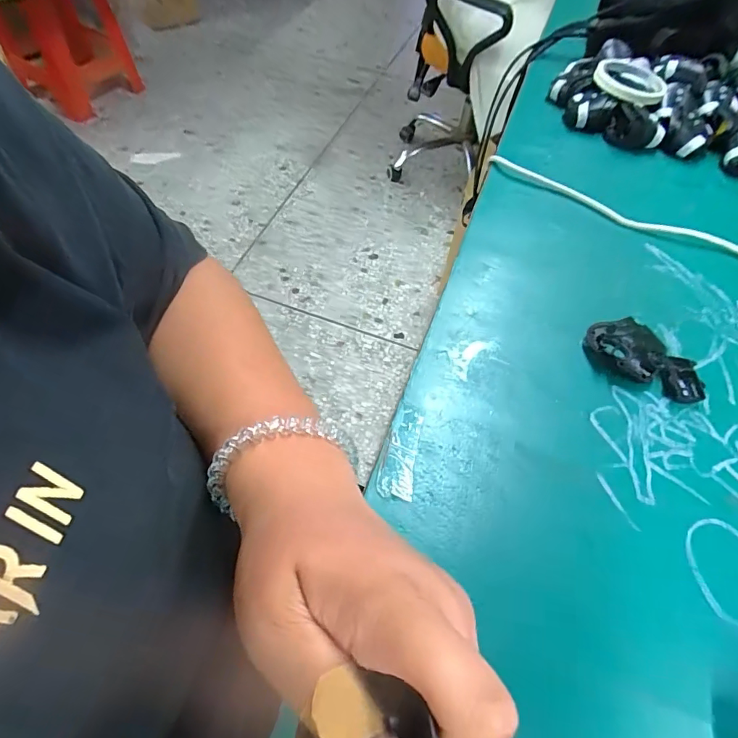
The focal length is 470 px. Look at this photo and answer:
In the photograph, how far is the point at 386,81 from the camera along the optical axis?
208.1 cm

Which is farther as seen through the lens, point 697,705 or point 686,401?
point 686,401

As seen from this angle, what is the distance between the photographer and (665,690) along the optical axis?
0.858ft

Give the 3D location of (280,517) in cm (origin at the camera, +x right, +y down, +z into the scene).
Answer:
(-3.2, 5.4, 17.0)

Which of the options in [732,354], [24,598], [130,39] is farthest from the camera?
[130,39]

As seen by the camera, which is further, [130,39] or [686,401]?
[130,39]

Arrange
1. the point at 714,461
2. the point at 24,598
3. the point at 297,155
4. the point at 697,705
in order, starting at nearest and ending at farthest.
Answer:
the point at 24,598 < the point at 697,705 < the point at 714,461 < the point at 297,155

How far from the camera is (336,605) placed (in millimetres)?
137

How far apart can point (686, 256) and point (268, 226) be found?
1.309 m

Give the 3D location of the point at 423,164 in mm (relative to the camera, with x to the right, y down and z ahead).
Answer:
(211, -790, 1816)

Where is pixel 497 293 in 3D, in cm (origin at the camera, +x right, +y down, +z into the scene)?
(11.7, -6.9, 42.8)

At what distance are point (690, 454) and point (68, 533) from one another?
0.387 m

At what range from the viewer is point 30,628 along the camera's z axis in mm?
139

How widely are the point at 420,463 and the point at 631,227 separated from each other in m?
0.366

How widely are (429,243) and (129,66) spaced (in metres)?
1.427

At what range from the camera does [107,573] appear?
15.4 centimetres

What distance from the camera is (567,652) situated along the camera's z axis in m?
0.273

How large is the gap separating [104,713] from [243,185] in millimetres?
1715

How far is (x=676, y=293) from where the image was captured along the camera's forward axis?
1.481 feet

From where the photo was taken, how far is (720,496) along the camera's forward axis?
0.333 metres

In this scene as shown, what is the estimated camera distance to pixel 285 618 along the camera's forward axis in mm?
141

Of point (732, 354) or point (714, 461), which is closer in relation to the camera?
point (714, 461)

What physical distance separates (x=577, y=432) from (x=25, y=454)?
333 millimetres
